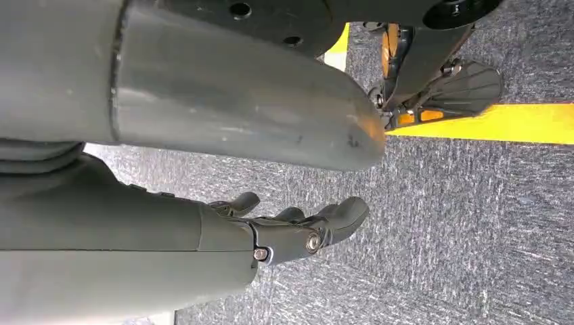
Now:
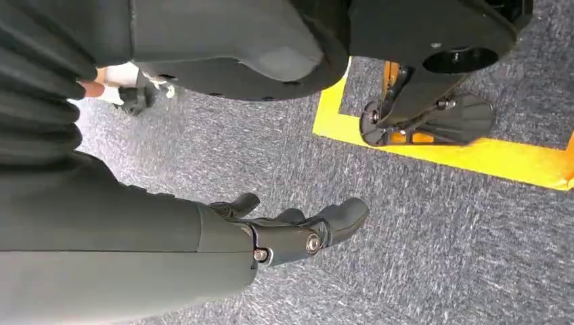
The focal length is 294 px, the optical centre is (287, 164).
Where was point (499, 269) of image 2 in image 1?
[534, 238]
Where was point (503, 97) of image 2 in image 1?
[508, 60]
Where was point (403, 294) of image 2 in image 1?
[435, 278]
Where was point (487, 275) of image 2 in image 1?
[522, 246]
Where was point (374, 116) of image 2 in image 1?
[379, 100]
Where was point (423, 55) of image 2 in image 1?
[422, 10]
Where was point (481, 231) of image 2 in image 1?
[508, 201]
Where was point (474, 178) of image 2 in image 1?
[492, 147]
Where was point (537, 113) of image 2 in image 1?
[548, 70]
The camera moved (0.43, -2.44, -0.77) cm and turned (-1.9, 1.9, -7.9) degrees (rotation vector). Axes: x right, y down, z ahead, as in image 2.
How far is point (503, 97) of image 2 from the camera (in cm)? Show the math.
Same point in image 1: (508, 60)
Lens distortion: small
Corrected for the turn = (508, 60) rotated by (1.9, -1.9, 7.9) degrees = (508, 82)
Disparity in y = 82 - 97 = -15 px
Pixels from centre = 82 - 164 = -82 px
Depth = (focal length * move down - pixels from centre * move ahead) / disparity = (294 * (-2.44) - (-82) * (-0.77)) / (-15) = (-717.36 - 63.14) / (-15) = -780.5 / (-15) = 52.0 cm
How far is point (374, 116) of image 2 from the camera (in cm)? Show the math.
Same point in image 1: (379, 100)
Lens distortion: small
Corrected for the turn = (379, 100) rotated by (1.9, -1.9, 7.9) degrees = (378, 103)
Disparity in y = 103 - 116 = -13 px
Pixels from centre = 103 - 164 = -61 px
Depth = (focal length * move down - pixels from centre * move ahead) / disparity = (294 * (-2.44) - (-61) * (-0.77)) / (-13) = (-717.36 - 46.97) / (-13) = -764.33 / (-13) = 58.8 cm
